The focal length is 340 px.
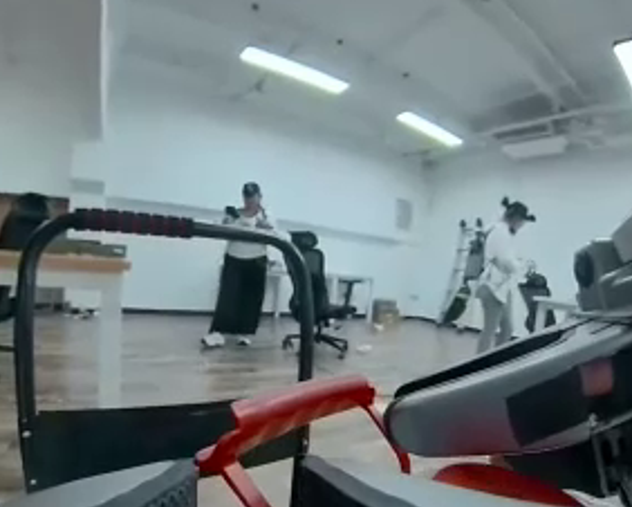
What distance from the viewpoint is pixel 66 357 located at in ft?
6.26

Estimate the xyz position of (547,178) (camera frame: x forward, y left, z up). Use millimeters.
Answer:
(5042, -3668, 1223)

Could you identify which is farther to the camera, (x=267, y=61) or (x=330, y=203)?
(x=330, y=203)

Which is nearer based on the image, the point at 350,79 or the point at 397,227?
the point at 350,79

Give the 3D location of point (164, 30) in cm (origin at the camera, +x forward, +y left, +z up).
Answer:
(328.9, 158.9, 258.2)

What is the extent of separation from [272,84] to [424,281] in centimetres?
443.6

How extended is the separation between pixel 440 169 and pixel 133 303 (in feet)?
19.38

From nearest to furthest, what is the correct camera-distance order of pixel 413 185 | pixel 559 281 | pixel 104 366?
pixel 104 366
pixel 559 281
pixel 413 185

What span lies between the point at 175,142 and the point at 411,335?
13.937ft

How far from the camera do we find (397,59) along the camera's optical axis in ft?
13.48

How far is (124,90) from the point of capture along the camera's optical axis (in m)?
3.72

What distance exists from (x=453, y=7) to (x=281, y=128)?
9.151ft

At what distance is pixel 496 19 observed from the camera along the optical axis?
311.6 cm

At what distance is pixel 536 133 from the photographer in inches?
183.28

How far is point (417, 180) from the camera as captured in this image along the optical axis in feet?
21.86

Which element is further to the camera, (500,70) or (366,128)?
(366,128)

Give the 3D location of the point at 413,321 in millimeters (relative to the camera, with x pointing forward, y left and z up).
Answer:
(6393, -1862, -1263)

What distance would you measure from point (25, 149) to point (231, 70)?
109.74 inches

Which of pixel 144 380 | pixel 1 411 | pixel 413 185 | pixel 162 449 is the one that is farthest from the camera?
pixel 413 185

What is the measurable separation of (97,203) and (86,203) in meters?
0.14

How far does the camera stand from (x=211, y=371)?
2.25 metres

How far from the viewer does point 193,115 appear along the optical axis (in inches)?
167.51

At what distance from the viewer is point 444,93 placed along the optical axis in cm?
475.7
